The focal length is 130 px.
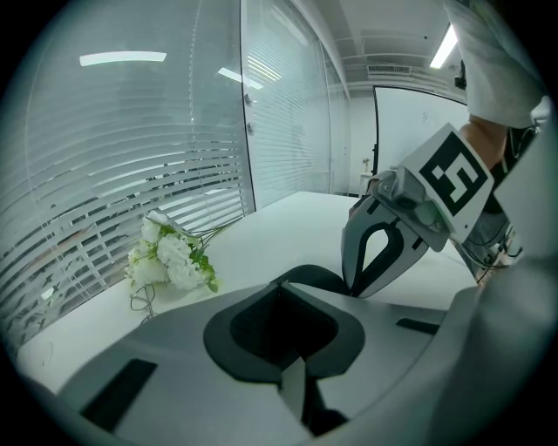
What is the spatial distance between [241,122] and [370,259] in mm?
476

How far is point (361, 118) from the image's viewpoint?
7.559 feet

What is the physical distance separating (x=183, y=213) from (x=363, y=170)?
3.491 meters

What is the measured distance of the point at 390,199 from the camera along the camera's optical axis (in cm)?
8.8

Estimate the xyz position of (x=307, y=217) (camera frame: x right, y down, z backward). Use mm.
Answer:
(84, -17, -395)

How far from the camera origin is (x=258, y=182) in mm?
443

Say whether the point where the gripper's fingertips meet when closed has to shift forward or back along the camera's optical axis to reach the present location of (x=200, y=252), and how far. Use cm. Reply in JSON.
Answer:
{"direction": "forward", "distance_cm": 7.2}

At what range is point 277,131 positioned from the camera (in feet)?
1.521

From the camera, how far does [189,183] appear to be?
0.264 metres

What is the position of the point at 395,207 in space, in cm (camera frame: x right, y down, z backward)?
(9.5, -1.3, -8.7)

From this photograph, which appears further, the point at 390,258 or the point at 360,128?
the point at 360,128

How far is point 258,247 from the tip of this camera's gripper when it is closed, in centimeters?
16.2

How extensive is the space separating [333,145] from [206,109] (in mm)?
1307

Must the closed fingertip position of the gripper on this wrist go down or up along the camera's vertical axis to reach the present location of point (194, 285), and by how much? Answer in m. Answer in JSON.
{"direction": "down", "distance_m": 0.030}

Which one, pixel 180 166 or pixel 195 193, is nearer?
pixel 180 166

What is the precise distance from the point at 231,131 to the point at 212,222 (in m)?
0.263

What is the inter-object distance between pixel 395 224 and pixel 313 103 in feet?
3.292

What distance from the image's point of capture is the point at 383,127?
0.860 meters

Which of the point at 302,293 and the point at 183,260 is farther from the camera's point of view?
the point at 183,260

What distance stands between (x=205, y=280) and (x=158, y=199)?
0.200 m

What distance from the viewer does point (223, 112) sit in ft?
0.909

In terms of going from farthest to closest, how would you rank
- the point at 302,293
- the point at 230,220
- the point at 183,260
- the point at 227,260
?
the point at 230,220, the point at 227,260, the point at 183,260, the point at 302,293

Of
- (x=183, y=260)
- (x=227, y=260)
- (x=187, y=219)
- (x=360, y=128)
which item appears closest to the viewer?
(x=183, y=260)

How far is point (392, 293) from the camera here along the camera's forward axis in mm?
134

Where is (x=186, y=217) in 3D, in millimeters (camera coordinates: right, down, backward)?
(-222, -14, -274)

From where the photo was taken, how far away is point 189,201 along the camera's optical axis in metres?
0.275

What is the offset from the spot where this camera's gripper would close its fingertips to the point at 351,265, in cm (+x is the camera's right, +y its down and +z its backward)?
(6.9, -0.8, -1.7)
